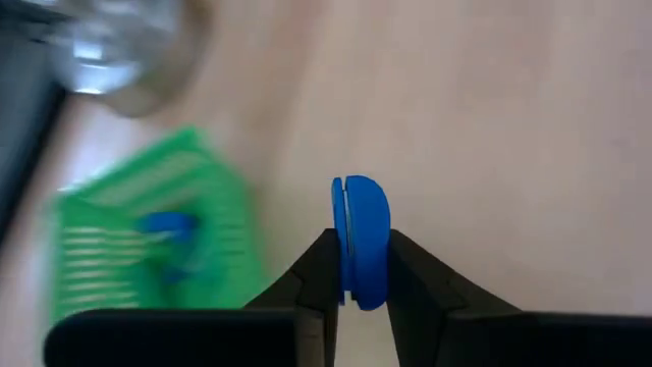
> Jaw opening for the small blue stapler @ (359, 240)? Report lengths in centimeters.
1.4 cm.
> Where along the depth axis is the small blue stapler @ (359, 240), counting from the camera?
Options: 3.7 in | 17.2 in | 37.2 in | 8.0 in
3.7 in
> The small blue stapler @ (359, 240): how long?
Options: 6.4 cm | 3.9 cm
3.9 cm
